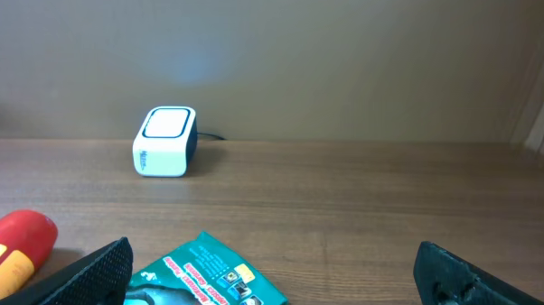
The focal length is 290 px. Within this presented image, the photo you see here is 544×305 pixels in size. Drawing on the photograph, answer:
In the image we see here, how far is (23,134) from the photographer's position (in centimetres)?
64.1

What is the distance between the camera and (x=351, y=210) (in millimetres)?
418

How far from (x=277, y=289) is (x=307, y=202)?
0.571 ft

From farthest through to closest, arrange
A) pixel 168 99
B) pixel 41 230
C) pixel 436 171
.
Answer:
pixel 168 99 → pixel 436 171 → pixel 41 230

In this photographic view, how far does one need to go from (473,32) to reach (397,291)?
0.513 meters

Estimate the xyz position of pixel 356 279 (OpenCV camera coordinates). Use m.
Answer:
(0.090, 0.135, 0.311)

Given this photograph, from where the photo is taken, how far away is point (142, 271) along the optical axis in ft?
0.972

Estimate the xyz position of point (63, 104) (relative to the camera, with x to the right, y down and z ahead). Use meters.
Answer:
(-0.438, -0.102, 0.612)

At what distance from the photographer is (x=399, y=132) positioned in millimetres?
635

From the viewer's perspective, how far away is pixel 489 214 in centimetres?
41.4

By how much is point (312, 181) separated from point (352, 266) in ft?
0.595

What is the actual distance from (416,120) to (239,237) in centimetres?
46.8

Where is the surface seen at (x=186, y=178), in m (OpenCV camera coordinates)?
(-0.143, 0.043, 0.495)

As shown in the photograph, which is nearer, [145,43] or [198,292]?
[198,292]

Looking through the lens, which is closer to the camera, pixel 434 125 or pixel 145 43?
pixel 145 43

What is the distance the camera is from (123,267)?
9.0cm

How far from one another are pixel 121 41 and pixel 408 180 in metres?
0.585

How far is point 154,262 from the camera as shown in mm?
306

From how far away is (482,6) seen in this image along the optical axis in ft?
1.722

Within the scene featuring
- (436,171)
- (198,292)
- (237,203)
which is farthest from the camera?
(436,171)

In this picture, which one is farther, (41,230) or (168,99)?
(168,99)

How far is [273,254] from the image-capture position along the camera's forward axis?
0.342 metres

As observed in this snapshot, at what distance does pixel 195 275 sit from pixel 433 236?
11.53 inches
